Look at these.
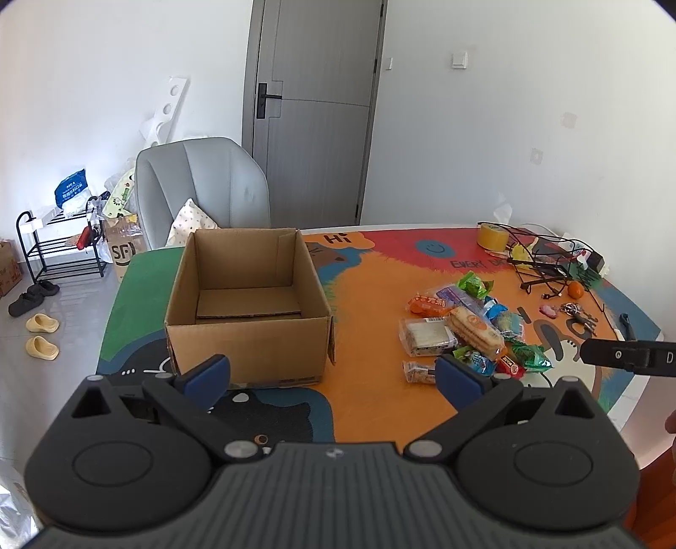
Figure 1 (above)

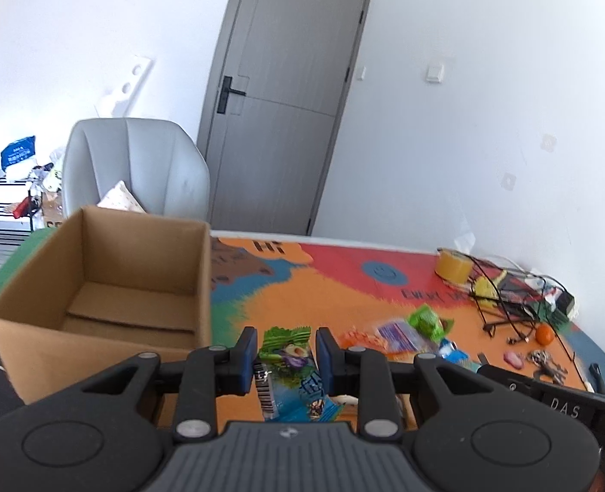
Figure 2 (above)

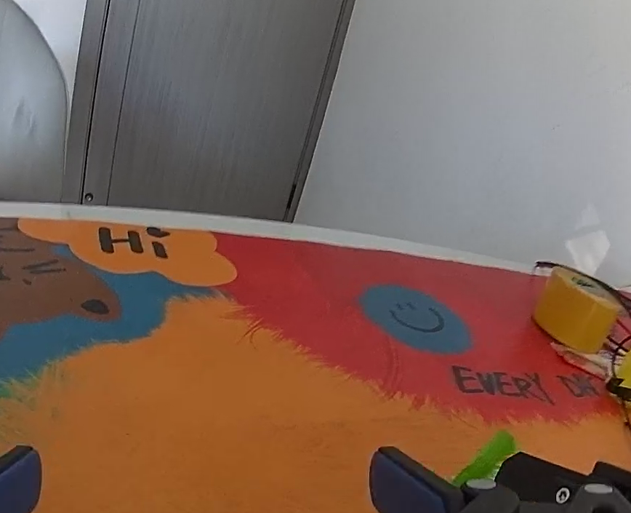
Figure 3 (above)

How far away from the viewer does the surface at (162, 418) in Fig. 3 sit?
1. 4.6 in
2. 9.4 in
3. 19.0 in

2

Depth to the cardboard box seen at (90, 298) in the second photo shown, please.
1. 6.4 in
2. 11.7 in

2

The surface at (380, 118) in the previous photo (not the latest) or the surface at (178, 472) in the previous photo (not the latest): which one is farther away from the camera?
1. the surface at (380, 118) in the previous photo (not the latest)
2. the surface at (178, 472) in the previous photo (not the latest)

1

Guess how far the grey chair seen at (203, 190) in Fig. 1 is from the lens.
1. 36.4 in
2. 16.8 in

1

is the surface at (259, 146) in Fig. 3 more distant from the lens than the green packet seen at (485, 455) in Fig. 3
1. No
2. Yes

2

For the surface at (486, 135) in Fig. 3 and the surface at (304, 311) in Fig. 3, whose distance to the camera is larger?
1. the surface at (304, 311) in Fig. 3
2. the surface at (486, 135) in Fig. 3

2

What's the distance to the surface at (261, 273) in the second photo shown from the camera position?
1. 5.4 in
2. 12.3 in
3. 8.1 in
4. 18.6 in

4

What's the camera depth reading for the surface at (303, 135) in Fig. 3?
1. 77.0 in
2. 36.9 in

1

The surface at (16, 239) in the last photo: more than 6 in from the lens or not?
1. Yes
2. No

1

